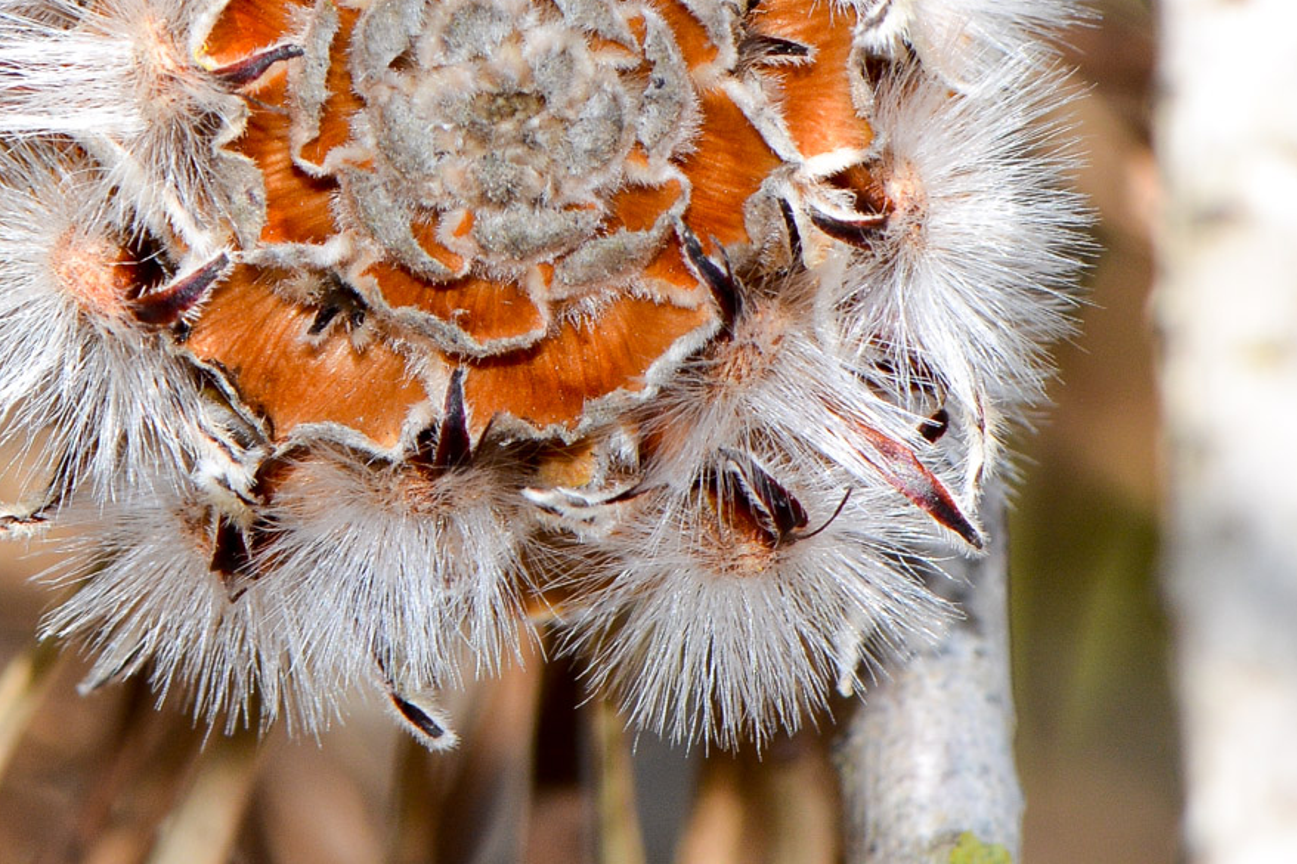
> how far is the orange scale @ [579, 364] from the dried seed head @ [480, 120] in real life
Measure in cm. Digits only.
1
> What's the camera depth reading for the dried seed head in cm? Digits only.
9
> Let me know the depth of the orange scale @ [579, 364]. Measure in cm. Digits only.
9
